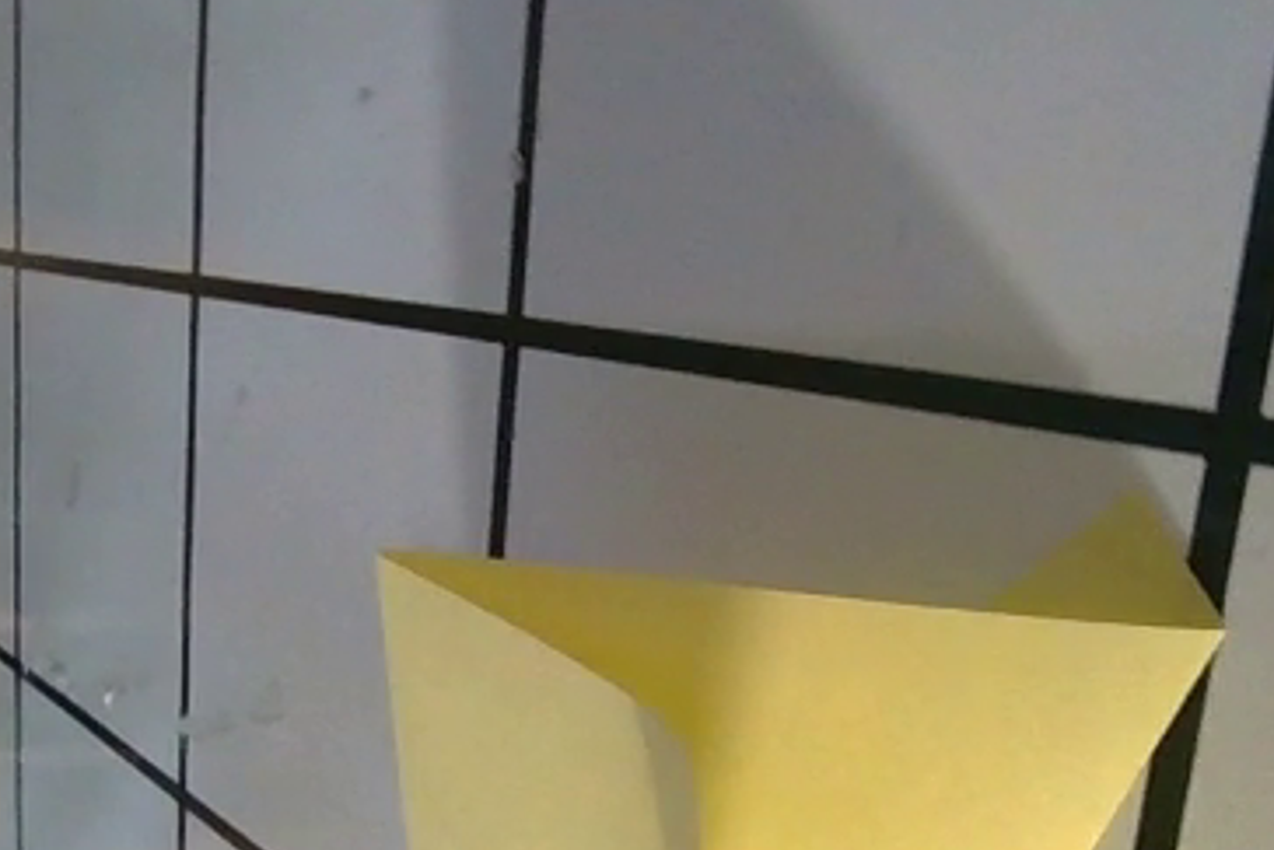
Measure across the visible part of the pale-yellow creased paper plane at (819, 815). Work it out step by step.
Actual size ≈ 7.2 cm
Opposite edges: (410, 845), (1126, 794)
Apparent size = √((1126 - 410)² + (845 - 794)²) = 718 px
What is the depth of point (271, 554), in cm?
23.9
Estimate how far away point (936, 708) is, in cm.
11.6
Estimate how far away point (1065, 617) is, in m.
0.113
